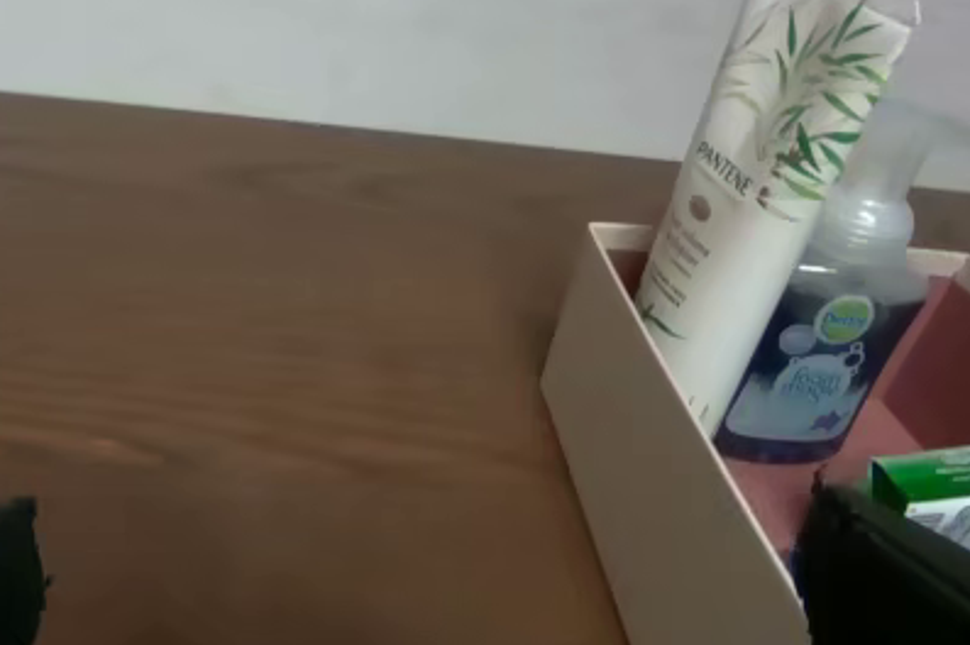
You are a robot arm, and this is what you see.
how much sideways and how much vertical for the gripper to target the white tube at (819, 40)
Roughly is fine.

0.13 m right and 0.02 m up.

